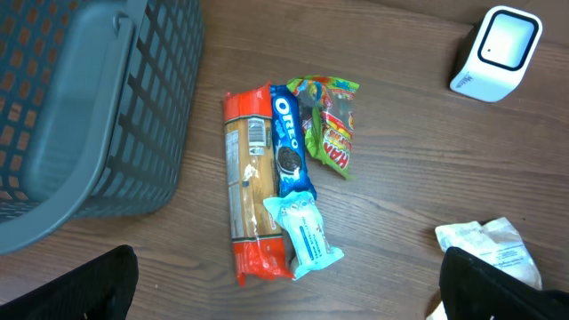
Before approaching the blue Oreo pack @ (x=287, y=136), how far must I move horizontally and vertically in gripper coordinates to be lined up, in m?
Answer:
right: 0.003 meters and down: 0.092 meters
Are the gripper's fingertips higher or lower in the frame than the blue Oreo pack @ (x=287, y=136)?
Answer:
lower
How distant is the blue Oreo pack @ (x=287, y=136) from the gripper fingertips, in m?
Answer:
0.361 meters
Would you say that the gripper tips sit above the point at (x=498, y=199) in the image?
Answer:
no
